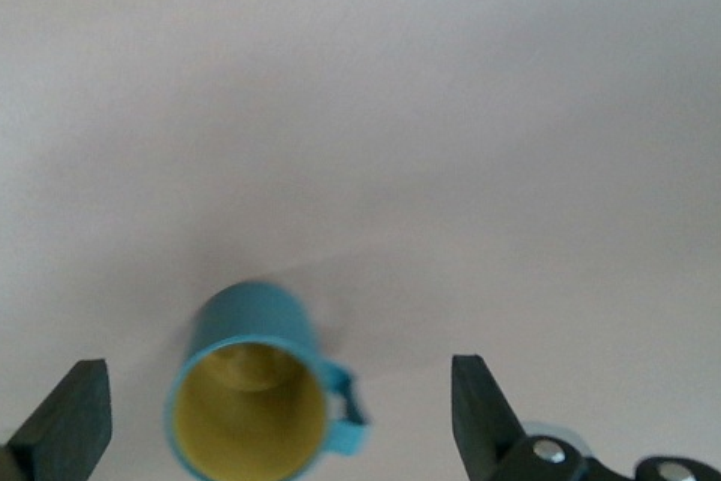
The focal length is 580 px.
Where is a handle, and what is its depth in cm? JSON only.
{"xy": [347, 430], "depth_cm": 28.8}
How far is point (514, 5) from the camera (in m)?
0.37
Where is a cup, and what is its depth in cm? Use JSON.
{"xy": [257, 406], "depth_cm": 34.6}
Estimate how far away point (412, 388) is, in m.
0.39
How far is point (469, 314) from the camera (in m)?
0.39
